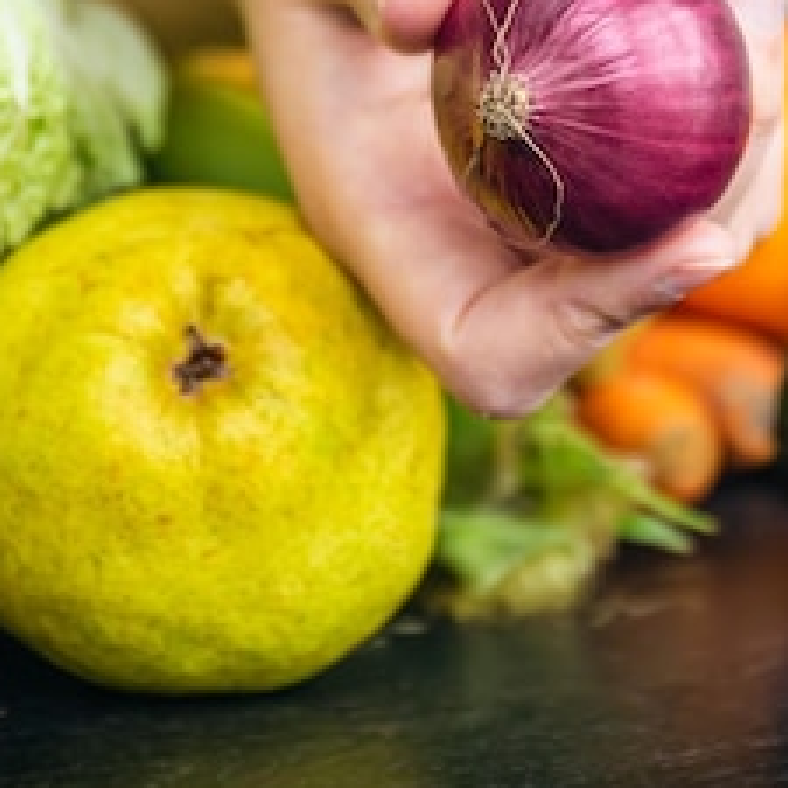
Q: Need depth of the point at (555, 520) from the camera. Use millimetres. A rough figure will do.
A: 713 mm
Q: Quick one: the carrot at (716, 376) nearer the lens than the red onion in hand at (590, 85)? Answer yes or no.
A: No
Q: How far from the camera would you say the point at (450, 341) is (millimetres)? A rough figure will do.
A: 609 mm
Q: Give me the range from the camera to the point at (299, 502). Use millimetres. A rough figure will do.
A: 614 mm
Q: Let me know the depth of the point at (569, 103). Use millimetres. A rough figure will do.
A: 557 mm
